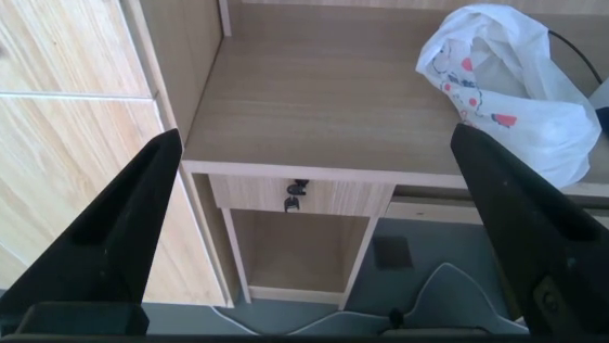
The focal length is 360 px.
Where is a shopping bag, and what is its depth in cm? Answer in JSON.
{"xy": [508, 81], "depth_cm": 59.4}
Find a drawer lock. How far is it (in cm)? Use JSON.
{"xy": [293, 200], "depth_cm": 54.2}
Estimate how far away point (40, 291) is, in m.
0.071
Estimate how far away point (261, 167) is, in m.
0.491
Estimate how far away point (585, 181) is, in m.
0.476
